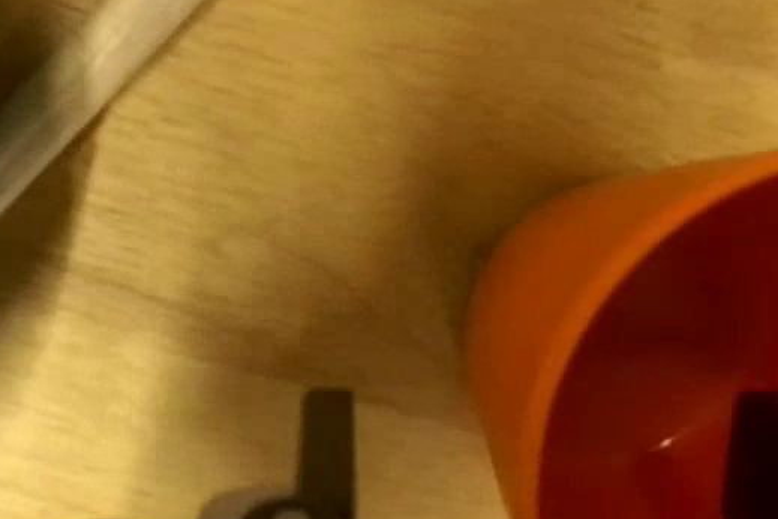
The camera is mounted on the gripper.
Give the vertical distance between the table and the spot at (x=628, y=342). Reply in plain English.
Its height is 0 millimeters.
